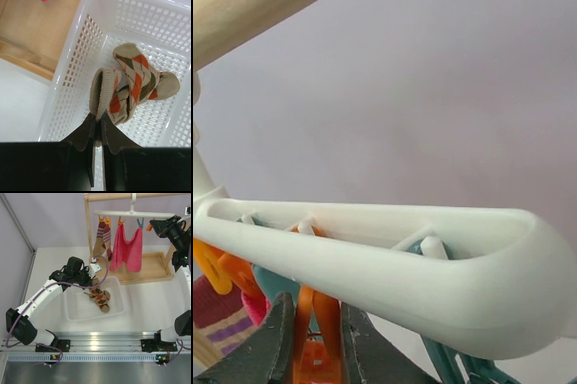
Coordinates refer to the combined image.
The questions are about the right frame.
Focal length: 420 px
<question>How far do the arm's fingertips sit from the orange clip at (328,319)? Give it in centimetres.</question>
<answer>2.3 centimetres</answer>
